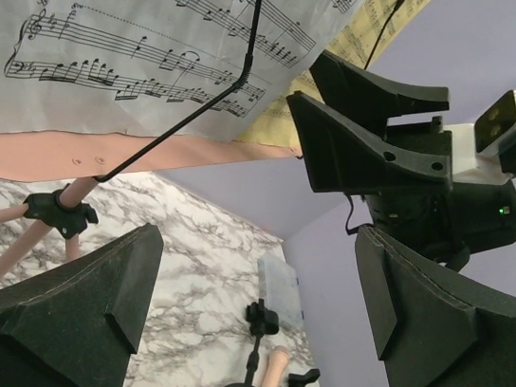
Gripper's leading side when heading for the pink leg at pixel x=2, y=216, camera view: right or left? Answer: left
If the white page at pixel x=86, y=44 switched sides relative to the gripper, would it end up on the camera's left? Answer: no
Pulled directly away from the camera, would the pink leg at pixel x=2, y=216 lead the way ahead of the white page at pixel x=86, y=44? Answer: yes
Which object has less sideways clearance from the picture's left border, the pink leg at pixel x=2, y=216 or the white page at pixel x=86, y=44? Answer: the pink leg
